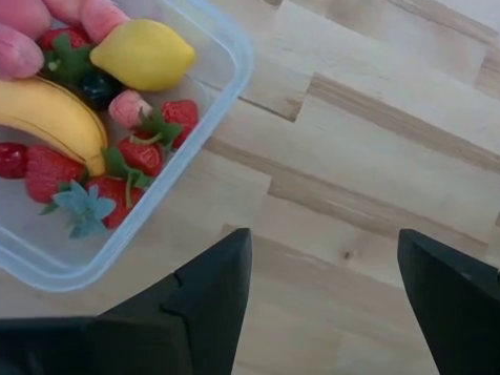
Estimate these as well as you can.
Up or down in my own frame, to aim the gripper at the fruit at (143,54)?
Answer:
up
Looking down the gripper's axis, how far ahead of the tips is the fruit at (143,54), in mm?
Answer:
127 mm
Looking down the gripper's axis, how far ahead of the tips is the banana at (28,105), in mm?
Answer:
106 mm
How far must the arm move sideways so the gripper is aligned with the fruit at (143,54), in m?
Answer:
left: 0.108 m
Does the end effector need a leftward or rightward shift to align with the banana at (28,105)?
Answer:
left
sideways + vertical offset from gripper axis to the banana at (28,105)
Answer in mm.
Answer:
left: 171 mm, then up: 30 mm
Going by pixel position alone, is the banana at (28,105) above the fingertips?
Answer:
yes
